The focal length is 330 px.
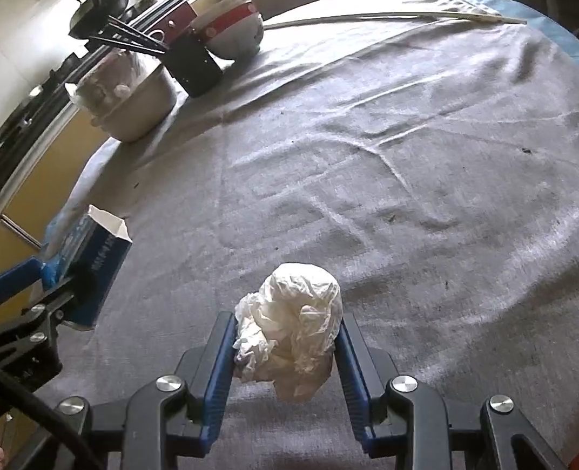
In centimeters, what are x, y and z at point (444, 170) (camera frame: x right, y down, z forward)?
(11.0, -4.6, 21.5)

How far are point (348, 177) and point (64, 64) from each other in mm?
1108

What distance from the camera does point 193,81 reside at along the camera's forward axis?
50.5 centimetres

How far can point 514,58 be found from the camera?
0.778 feet

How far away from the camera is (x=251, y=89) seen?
430mm

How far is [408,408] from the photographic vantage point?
7.0cm

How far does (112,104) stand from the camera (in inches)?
18.58

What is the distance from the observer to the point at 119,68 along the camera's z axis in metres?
0.451

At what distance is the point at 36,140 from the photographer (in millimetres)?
582

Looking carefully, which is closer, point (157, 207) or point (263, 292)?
point (263, 292)

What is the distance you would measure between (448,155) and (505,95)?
9.3 cm

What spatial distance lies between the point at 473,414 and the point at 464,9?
0.480 metres

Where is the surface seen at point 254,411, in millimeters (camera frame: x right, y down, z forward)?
(-21, 106, 179)

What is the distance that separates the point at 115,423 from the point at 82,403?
1.0cm

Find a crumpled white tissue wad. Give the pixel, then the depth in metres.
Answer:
(291, 328), 0.106 metres

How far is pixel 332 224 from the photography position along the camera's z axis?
0.234m

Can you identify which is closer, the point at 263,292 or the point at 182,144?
the point at 263,292

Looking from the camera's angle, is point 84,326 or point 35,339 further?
point 84,326
